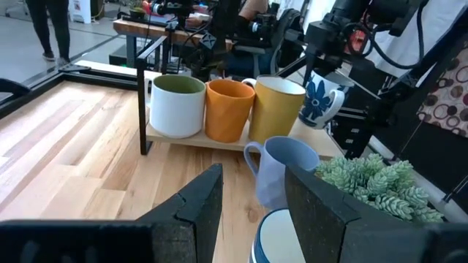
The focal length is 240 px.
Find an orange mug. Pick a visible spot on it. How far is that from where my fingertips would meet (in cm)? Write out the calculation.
Where the fingertips would meet: at (257, 175), depth ≈ 11.0 cm
Orange mug: at (221, 108), depth ≈ 40.7 cm
Forward = object depth - fingertip depth = 40.7 - 11.0 = 29.7 cm
Right of the fingertips ≈ -3.3 cm
Down from the fingertips ≈ -6.2 cm
Total distance = sqrt(forward^2 + right^2 + down^2) = sqrt(29.7^2 + (-3.3)^2 + (-6.2)^2) = 30.5 cm
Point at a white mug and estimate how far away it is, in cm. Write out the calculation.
Position in the image: (176, 101)
Edge pixels: (148, 106), (204, 106)
Size in pixels = 204 - 148 = 56 px
Actual size ≈ 9.7 cm
Depth = focal length * actual size / size in pixels = 240 * 9.7 / 56 = 41.6 cm
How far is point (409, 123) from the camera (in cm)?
224.9
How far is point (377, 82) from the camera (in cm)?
252.2
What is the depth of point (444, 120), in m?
1.957
